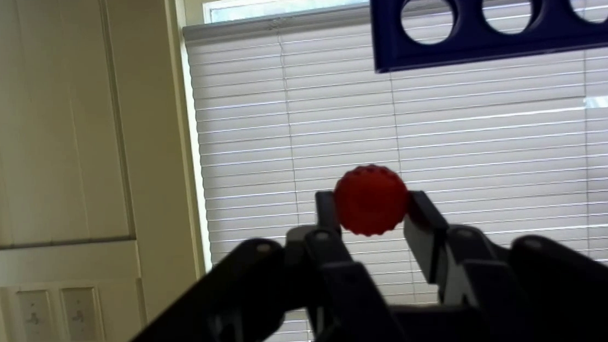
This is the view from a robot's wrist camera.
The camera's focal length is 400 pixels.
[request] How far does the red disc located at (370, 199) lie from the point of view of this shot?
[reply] 16 cm
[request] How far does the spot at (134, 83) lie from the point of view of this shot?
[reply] 76 cm
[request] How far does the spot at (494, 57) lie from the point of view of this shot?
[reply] 18 cm
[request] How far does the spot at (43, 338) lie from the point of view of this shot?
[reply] 85 cm
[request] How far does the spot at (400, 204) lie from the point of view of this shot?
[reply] 16 cm
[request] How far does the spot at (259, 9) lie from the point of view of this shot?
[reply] 78 cm
